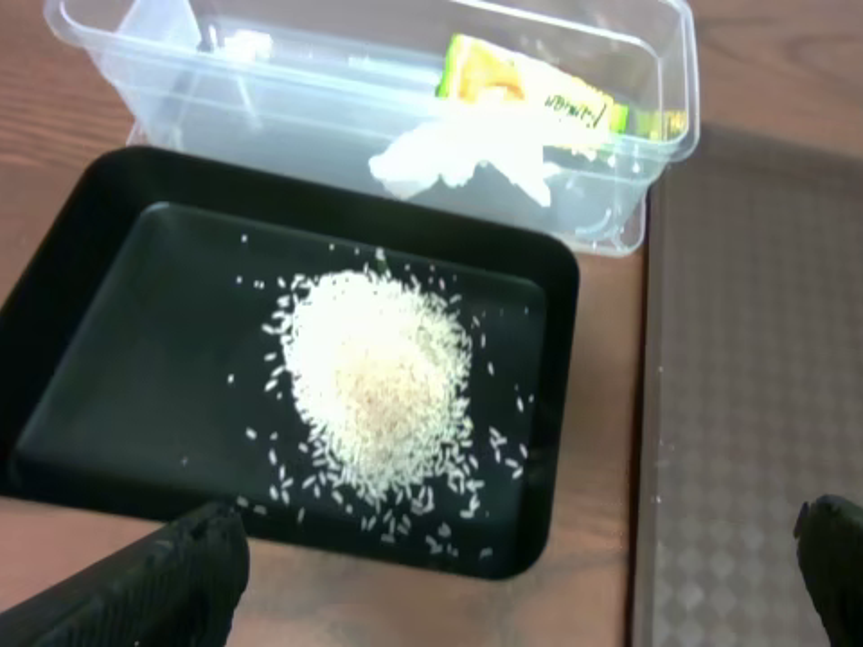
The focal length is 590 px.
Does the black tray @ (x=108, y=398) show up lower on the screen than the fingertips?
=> no
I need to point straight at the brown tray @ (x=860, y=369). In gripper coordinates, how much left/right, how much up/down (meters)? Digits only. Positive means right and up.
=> (+0.223, -0.121)
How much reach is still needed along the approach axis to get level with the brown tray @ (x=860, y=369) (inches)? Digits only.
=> 10.2
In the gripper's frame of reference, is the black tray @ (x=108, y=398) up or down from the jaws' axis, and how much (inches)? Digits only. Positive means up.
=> -3.6
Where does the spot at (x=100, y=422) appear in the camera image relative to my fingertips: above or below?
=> above
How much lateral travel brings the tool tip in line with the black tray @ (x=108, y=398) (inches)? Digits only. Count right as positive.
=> -8.3
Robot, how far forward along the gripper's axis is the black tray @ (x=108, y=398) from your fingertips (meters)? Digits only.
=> 0.179
